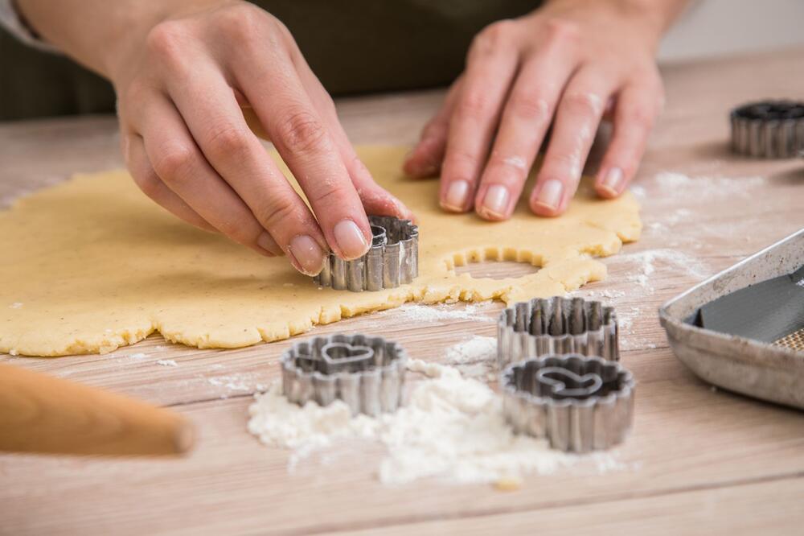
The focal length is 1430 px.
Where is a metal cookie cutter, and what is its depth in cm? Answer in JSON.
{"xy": [570, 401], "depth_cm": 50.2}
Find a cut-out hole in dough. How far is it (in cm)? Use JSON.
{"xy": [494, 263], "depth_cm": 68.1}
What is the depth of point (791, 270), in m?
0.590
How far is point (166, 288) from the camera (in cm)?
65.1
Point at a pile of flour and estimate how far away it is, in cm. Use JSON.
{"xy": [416, 430], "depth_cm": 51.9}
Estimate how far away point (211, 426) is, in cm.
53.3
